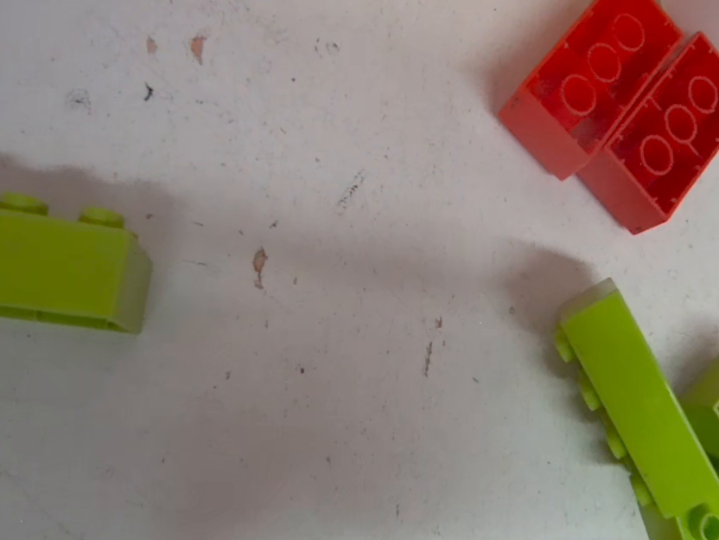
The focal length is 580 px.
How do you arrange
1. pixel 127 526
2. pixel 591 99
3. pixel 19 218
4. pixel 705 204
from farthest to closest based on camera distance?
pixel 705 204 → pixel 591 99 → pixel 127 526 → pixel 19 218

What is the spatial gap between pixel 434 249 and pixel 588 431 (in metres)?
0.08

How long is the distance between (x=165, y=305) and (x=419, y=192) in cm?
8.1

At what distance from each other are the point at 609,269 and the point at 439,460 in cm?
8.7

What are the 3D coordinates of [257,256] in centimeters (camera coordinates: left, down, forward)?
(2.8, -0.3, 17.8)

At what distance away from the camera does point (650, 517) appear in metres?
0.18

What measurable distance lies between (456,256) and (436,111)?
0.05m

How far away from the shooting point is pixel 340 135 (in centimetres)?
18.9

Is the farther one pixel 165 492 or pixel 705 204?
pixel 705 204

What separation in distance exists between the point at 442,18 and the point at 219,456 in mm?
149

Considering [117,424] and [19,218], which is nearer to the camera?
[19,218]

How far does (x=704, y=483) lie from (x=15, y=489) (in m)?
0.18

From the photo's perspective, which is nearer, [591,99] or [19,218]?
[19,218]

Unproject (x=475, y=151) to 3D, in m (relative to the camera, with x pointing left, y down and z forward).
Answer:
(-0.041, -0.037, 0.196)

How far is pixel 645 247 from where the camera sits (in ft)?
0.66

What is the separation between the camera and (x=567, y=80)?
0.18 m

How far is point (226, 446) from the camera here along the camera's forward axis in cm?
16.7

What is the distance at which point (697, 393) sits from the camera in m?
0.18

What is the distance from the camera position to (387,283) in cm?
18.2

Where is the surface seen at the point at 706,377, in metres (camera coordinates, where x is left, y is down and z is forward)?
(-0.122, 0.035, 0.186)

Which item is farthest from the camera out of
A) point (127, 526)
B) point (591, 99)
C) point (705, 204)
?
point (705, 204)

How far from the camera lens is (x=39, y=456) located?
0.526ft

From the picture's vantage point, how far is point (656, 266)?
199 millimetres
